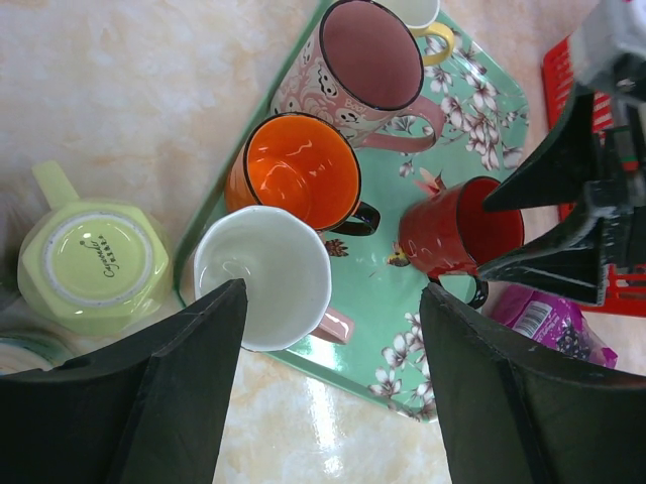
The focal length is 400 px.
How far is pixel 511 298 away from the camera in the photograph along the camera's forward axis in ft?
1.47

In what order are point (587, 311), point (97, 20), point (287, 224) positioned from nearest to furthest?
point (287, 224), point (97, 20), point (587, 311)

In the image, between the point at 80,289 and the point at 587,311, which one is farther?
the point at 587,311

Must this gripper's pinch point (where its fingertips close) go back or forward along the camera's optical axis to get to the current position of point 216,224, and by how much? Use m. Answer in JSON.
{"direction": "forward", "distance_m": 0.066}

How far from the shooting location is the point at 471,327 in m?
0.10

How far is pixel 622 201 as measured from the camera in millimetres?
192

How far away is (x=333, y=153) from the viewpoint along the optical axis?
0.998 feet

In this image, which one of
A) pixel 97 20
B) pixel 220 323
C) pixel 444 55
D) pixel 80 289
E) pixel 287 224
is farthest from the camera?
pixel 444 55

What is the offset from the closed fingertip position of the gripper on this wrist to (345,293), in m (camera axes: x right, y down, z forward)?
(0.016, 0.029, 0.224)

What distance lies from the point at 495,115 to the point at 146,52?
0.42 meters

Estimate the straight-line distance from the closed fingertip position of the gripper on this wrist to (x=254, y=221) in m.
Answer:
0.10

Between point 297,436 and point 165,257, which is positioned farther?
point 297,436

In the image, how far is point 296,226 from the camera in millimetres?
237

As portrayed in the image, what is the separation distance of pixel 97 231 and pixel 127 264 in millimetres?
22

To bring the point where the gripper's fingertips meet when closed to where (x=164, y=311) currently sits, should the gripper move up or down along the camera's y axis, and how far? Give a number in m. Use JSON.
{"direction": "down", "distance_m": 0.033}

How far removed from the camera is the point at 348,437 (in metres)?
0.36

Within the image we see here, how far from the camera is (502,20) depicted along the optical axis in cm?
56.3

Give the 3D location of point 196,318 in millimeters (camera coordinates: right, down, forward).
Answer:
(-35, 20, 105)

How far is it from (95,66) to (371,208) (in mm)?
245

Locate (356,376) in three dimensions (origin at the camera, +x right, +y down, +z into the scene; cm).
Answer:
(2.7, 12.5, 36.7)

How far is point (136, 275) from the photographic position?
199 millimetres

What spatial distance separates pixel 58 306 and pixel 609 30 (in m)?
0.28

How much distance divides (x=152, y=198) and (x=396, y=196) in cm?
23.7

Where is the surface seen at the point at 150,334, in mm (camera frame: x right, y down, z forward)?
(-43, 22, 94)

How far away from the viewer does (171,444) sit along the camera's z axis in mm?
84

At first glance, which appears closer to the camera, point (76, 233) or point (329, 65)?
point (76, 233)

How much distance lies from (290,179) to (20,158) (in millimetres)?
198
